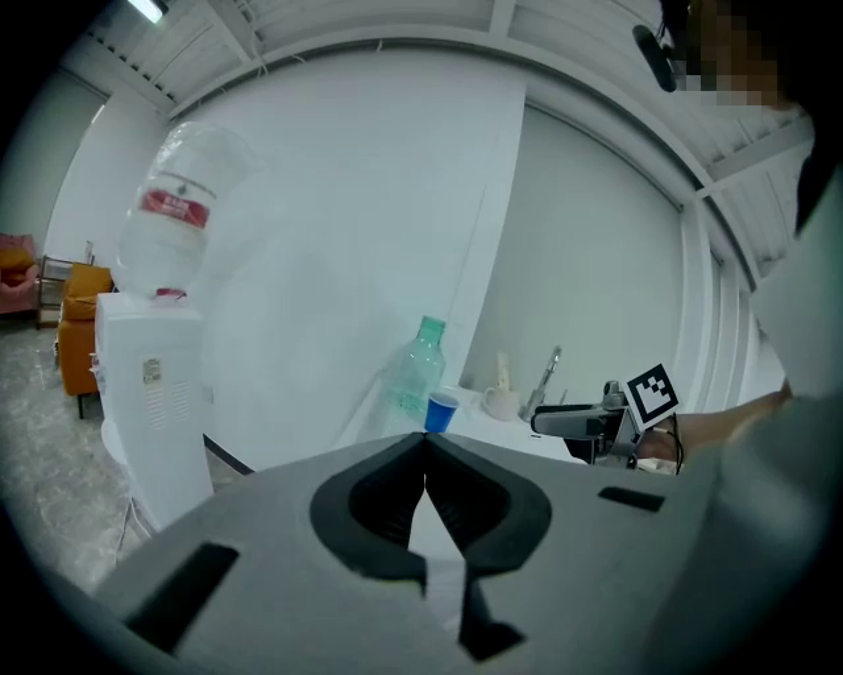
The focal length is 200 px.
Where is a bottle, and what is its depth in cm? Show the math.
Position in the image: (414, 379)
Opposite edges: (398, 356), (442, 376)
Span in the image = sqrt((442 - 398)^2 + (376 - 356)^2) = 48 px
True span: about 12.5 cm
Depth = focal length * true span / span in the image = 200 * 12.5 / 48 = 52.1 cm
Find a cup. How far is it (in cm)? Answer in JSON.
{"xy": [502, 404], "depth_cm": 54.7}
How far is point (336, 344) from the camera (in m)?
0.643
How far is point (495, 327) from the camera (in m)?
0.790
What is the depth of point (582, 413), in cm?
18.5
